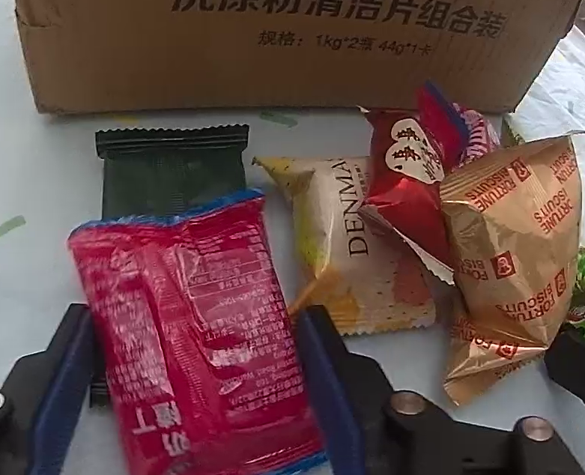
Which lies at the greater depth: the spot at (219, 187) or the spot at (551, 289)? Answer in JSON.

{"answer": "spot at (219, 187)"}

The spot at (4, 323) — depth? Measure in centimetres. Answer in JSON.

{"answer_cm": 11.4}

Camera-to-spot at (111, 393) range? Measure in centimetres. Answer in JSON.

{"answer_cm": 10.4}

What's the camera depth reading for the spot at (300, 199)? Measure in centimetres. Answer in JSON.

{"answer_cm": 13.5}

